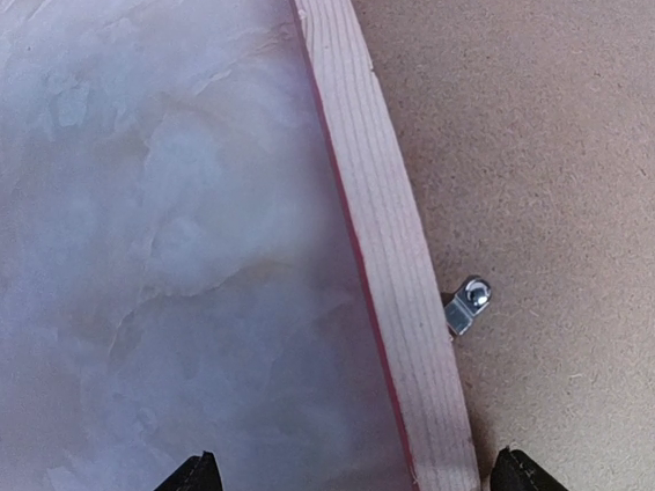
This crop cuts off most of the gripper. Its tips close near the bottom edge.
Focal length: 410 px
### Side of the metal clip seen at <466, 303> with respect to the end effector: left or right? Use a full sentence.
Relative to my fingers, the metal clip seen at <466, 303> is on my right.

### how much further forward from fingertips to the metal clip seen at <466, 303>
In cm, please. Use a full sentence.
The along-axis distance from the fingertips to the metal clip seen at <466, 303> works out to 3.0cm.

